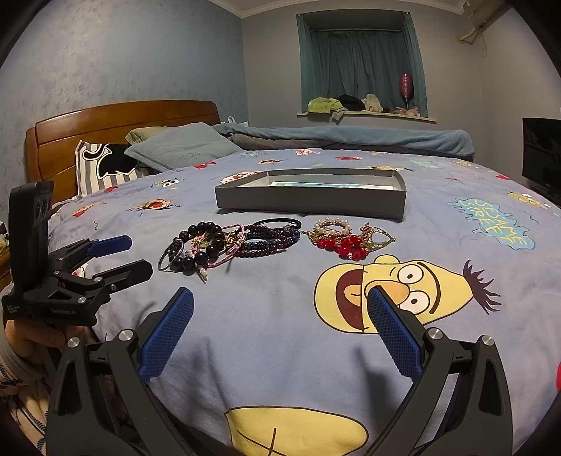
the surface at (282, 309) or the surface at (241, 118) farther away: The surface at (241, 118).
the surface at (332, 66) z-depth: 2.3 m.
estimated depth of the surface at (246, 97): 2.4 m.
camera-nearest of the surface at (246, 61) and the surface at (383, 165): The surface at (383, 165).
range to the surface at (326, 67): 2.3 m.
